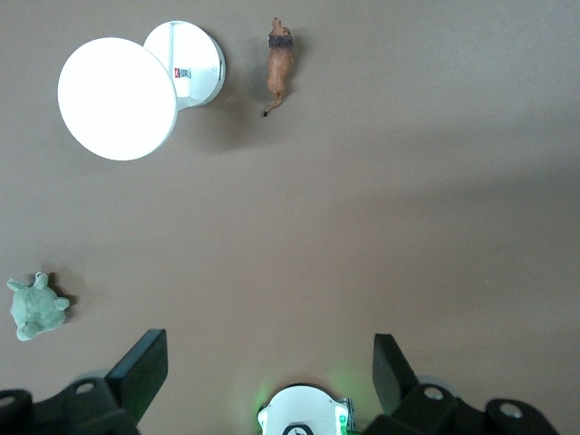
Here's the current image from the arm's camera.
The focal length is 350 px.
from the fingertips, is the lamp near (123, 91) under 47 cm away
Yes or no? Yes
